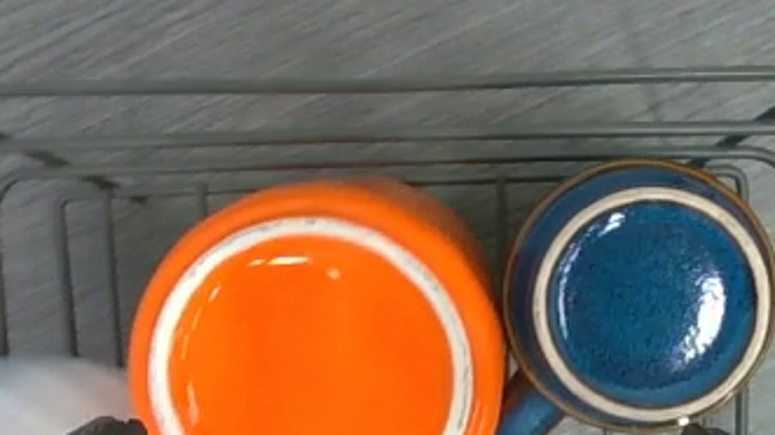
Q1. How wide does the small dark-blue cup at (640, 295) measure (mm)?
A1. 57

